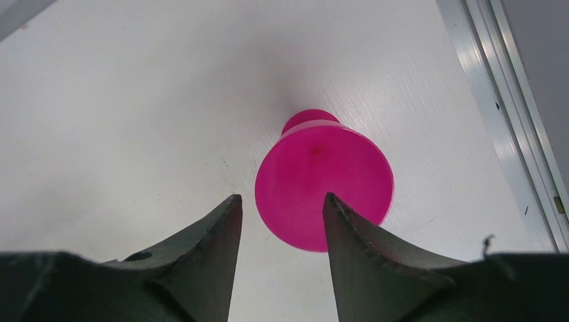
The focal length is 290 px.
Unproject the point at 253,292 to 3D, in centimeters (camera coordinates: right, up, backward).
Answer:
(-4.3, -17.6, -39.3)

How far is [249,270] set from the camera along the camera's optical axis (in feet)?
1.26

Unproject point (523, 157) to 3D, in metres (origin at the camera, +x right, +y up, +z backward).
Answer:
(0.285, 0.008, -0.342)

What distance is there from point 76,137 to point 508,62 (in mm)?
510

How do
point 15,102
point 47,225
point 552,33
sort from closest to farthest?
point 552,33 < point 15,102 < point 47,225

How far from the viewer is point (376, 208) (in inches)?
7.04

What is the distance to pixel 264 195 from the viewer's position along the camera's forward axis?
182 mm

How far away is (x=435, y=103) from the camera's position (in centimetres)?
31.8

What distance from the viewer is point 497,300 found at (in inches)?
1.31

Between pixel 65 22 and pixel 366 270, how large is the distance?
40.3 cm

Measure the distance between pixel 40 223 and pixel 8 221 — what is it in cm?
4.5

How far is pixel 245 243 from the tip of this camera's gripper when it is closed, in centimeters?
24.6

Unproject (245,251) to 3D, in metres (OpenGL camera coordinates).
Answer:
(-0.051, -0.115, -0.378)

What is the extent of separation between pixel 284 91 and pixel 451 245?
0.920ft

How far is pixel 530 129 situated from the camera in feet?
1.10

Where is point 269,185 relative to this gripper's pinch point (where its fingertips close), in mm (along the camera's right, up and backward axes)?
(-9, 4, -34)

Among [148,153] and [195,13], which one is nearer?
[195,13]

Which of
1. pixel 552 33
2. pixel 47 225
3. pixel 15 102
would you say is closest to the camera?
pixel 552 33

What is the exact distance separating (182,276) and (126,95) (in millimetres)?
331

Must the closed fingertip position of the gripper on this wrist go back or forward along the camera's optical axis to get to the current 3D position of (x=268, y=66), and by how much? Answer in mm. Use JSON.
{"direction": "forward", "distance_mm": 167}

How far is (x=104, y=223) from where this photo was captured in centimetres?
37.9

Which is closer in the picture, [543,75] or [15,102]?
[543,75]

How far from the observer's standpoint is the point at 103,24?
0.32m

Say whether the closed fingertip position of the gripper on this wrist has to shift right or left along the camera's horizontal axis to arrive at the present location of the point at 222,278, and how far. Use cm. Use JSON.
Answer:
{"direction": "left", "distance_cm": 2.1}

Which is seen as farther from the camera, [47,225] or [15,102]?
[47,225]

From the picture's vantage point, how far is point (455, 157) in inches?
13.07

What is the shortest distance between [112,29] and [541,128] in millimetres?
498
